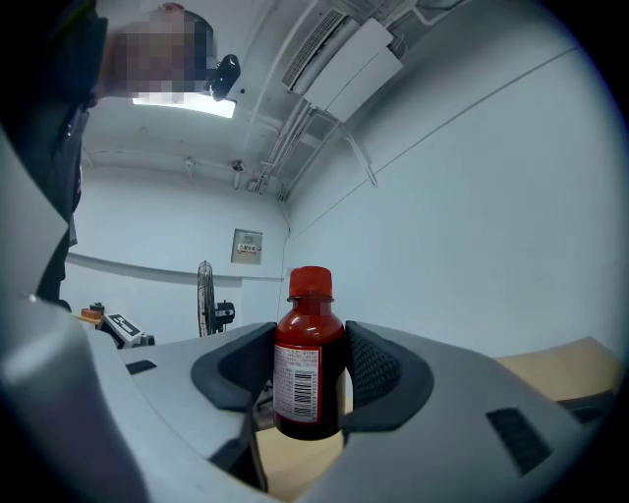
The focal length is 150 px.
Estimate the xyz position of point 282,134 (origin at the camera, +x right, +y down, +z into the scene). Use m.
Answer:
(-0.398, -1.439, 1.568)

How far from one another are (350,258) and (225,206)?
204.4 cm

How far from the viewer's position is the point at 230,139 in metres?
1.63

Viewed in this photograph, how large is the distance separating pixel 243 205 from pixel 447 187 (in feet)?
8.38

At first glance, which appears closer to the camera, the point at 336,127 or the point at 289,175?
the point at 336,127

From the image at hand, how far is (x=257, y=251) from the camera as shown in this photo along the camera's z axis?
86.93 inches

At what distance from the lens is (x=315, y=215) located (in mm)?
1888

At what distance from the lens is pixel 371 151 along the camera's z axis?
46.66 inches

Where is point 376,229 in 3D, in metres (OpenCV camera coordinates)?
(0.486, -0.149, 1.094)

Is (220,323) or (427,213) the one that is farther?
(220,323)

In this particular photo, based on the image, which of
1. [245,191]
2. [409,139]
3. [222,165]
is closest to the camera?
[409,139]

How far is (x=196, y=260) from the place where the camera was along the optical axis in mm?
1697

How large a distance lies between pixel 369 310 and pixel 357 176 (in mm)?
1218

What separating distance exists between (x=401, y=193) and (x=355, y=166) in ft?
2.10

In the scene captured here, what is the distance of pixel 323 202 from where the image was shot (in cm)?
176.5

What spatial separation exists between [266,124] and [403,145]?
5.243 feet

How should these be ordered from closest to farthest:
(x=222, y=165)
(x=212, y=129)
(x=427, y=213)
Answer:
1. (x=427, y=213)
2. (x=212, y=129)
3. (x=222, y=165)

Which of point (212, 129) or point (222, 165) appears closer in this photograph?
point (212, 129)

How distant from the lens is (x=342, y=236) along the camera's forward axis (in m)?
1.42

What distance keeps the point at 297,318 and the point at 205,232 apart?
2.37 meters

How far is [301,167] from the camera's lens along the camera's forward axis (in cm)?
228.6

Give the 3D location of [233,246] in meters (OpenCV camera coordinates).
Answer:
(-1.190, -0.037, 2.024)

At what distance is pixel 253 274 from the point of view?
81.67 inches
